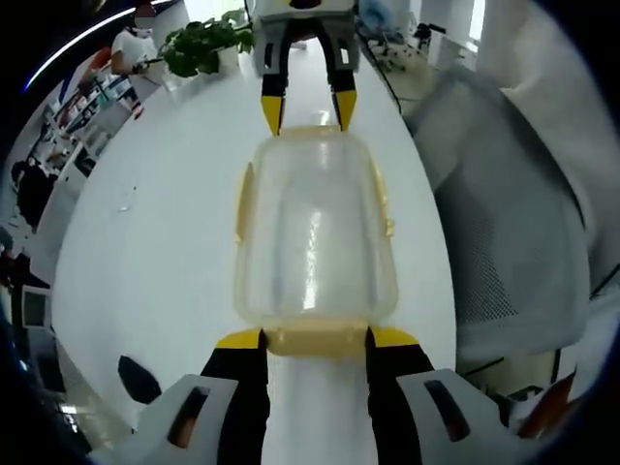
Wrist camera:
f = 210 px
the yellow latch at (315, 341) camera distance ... 10.8 cm.
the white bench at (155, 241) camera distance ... 26.6 cm.
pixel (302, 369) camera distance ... 18.6 cm.
